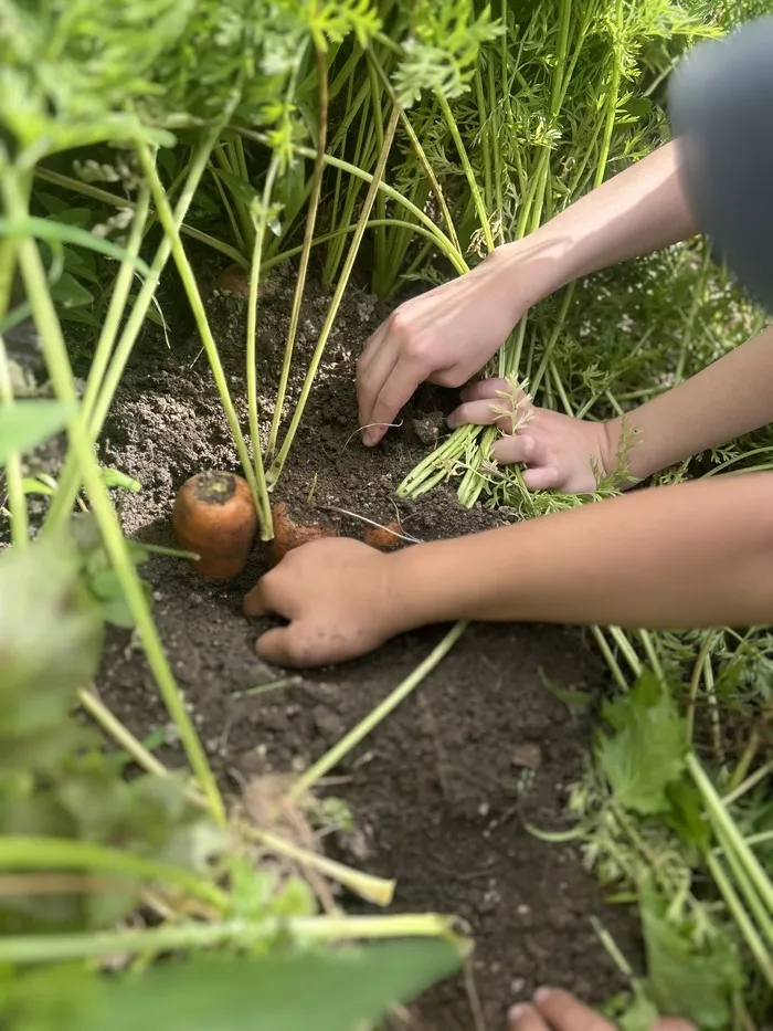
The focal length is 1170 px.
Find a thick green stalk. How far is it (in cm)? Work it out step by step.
Position in the image: (304, 249)
Opposite edges: (271, 454), (320, 50)
Apparent span = sqrt((320 - 271)^2 + (454 - 50)^2) = 407 px
Physical span ≈ 24.6 cm
Depth = focal length * physical span / apparent span = 1170 * 24.6 / 407 = 70.7 cm
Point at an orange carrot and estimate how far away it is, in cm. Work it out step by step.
Position in the image: (215, 523)
Opposite edges: (208, 472), (224, 579)
Apparent span = sqrt((224 - 208)^2 + (579 - 472)^2) = 108 px
Physical span ≈ 6.6 cm
Depth = focal length * physical span / apparent span = 1170 * 6.6 / 108 = 71.5 cm
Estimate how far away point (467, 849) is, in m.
0.626
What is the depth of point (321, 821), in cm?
59.8
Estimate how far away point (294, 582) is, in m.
0.676
